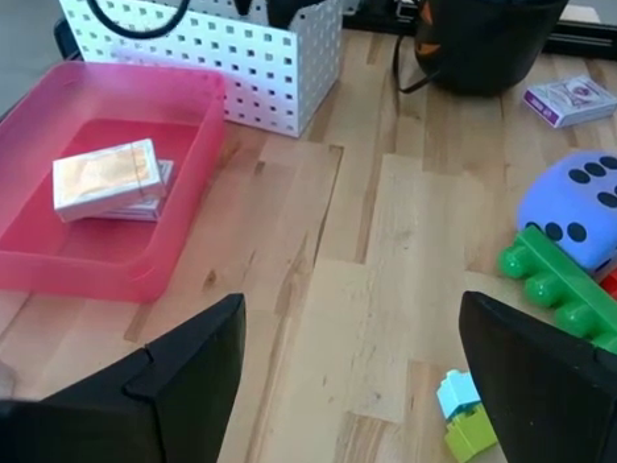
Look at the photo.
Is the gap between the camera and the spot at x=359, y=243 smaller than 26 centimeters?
no
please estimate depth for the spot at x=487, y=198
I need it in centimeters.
about 43.0 centimeters
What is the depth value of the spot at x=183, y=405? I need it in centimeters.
about 6.8 centimeters
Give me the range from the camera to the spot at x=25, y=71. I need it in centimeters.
about 221.8 centimeters
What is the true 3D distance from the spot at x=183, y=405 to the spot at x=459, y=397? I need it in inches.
about 9.8 inches
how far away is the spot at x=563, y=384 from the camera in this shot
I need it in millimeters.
about 68 millimeters
